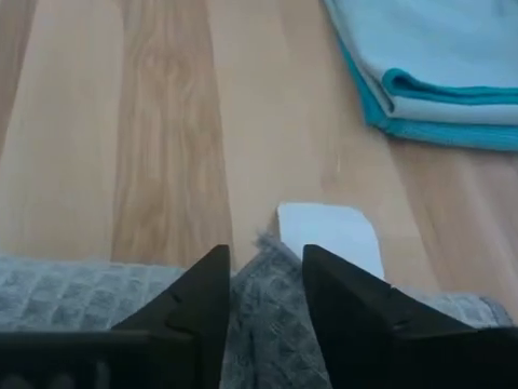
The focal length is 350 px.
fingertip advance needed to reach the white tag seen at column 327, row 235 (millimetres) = 36
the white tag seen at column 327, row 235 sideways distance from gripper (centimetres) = right 2.9
